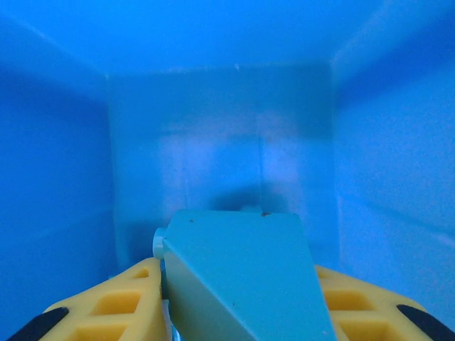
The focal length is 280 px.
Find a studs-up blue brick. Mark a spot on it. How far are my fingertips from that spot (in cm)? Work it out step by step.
Where the fingertips would meet: at (231, 275), depth ≈ 9.3 cm
Studs-up blue brick: at (242, 282), depth ≈ 6.4 cm
Forward = object depth - fingertip depth = 6.4 - 9.3 = -2.9 cm
Right of the fingertips ≈ 0.2 cm
Down from the fingertips ≈ -1.0 cm
Total distance = sqrt(forward^2 + right^2 + down^2) = sqrt((-2.9)^2 + 0.2^2 + (-1.0)^2) = 3.1 cm
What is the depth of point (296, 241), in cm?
7.8
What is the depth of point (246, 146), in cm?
14.5
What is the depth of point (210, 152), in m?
0.146
